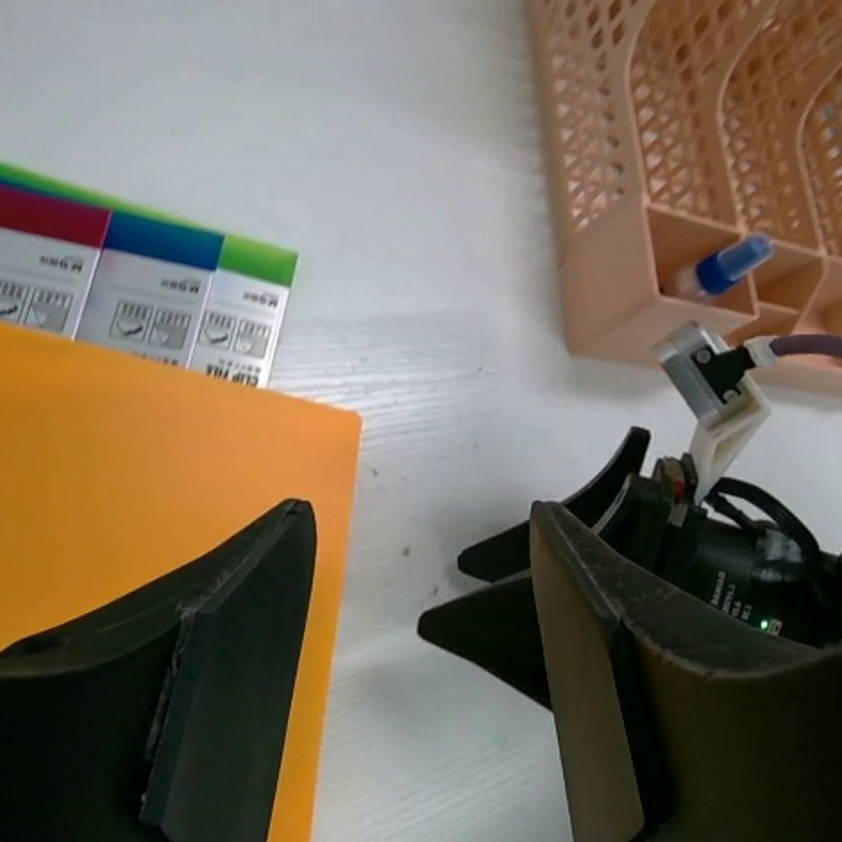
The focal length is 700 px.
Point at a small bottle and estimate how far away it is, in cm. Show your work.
Location: (715, 274)
Opposite edges: (673, 295), (772, 247)
Size in the image = √((772 - 673)² + (295 - 247)²) = 110 px
Actual size ≈ 6.0 cm
Depth = focal length × actual size / size in the image = 700 × 6.0 / 110 = 38.2 cm
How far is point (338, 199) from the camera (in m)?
0.427
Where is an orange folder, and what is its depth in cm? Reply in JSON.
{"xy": [52, 472], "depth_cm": 28.7}
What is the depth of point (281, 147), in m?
0.420
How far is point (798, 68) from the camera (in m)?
0.516
